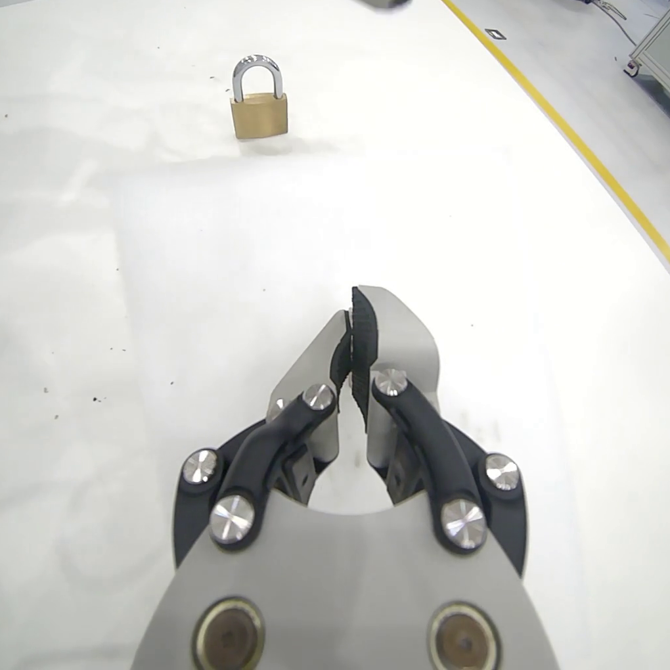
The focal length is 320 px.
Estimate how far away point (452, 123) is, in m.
0.321
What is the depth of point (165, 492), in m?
0.155
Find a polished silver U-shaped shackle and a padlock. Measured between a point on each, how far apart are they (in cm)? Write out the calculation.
Polished silver U-shaped shackle: at (259, 61), depth ≈ 23.0 cm
Padlock: at (259, 116), depth ≈ 25.3 cm
Offset in the image plane ≈ 3.0 cm
Depth offset = 25.3 − 23.0 = 2.3 cm
Total distance = √(offset in the image plane² + depth offset²) = √(3.0² + 2.3²) = 3.8 cm
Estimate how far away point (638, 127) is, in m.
1.766
